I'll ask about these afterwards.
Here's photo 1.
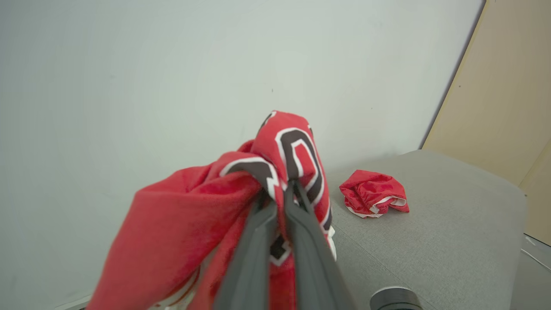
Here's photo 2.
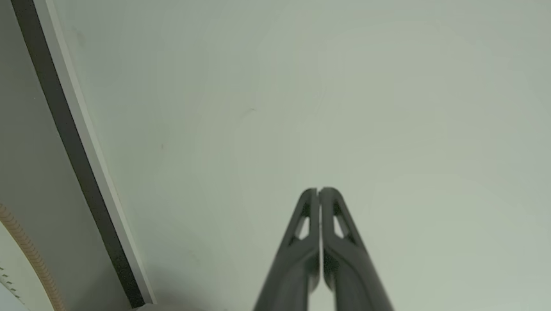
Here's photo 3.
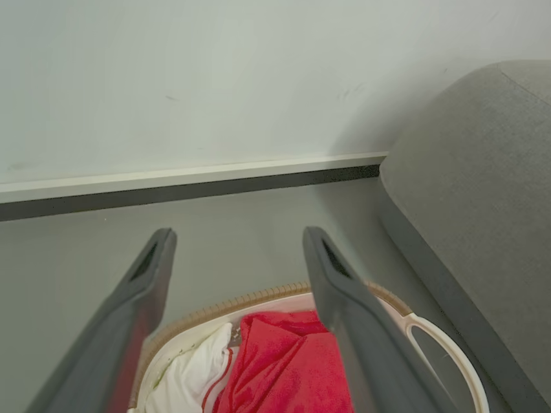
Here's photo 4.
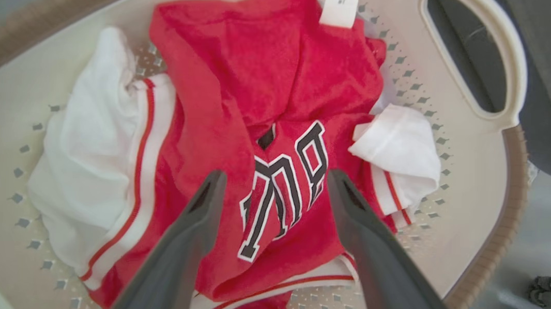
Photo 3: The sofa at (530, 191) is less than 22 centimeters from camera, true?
Nope.
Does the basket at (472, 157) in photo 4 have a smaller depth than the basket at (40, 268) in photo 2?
Yep.
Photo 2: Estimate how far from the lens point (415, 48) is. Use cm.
49.9 centimeters.
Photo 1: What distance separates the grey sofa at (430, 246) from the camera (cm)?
47.2 centimeters.
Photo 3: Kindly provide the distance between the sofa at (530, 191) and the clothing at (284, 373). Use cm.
34.0 centimeters.
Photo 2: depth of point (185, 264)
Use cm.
78.6 centimeters.
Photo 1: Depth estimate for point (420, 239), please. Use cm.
48.7 centimeters.
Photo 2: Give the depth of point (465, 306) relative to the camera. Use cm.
73.8 centimeters.
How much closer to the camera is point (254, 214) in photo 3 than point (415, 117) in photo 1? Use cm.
70.0 centimeters.
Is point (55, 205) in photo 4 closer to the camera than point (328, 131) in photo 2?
Yep.
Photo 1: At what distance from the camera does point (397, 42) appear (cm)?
83.3 centimeters.
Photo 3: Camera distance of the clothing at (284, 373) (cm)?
26.3 centimeters.
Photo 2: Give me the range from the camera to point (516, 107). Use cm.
51.2 centimeters.
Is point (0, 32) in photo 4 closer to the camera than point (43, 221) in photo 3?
Yep.
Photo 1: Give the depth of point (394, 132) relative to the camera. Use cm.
118.0 centimeters.
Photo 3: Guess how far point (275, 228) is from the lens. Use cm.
57.7 centimeters.
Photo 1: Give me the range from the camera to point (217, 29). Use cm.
44.1 centimeters.
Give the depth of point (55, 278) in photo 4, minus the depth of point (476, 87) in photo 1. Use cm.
-110.8 centimeters.
